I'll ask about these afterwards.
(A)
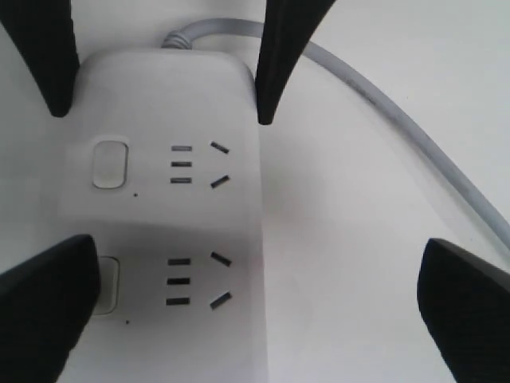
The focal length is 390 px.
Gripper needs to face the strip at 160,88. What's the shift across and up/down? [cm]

3.8 cm to the left, 5.1 cm up

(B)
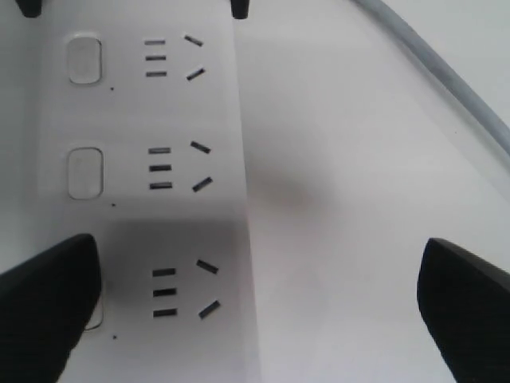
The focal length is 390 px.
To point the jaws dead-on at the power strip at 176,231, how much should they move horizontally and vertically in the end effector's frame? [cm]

2.9 cm to the left, 0.7 cm up

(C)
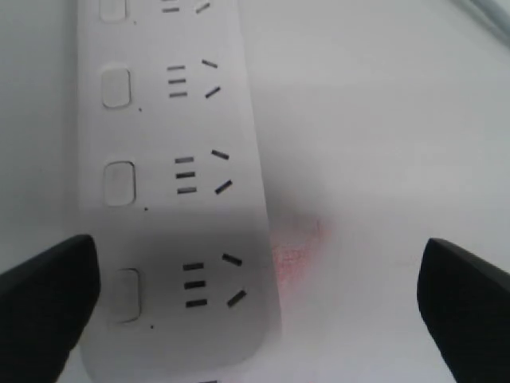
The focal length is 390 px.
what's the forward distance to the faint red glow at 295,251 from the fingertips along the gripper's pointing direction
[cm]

5.8 cm

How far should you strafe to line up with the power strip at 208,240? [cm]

1.9 cm to the left

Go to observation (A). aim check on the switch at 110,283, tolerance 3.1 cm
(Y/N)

N

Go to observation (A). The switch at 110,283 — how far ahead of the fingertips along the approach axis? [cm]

1.2 cm

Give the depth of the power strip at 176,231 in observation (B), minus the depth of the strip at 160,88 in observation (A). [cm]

-2.1 cm

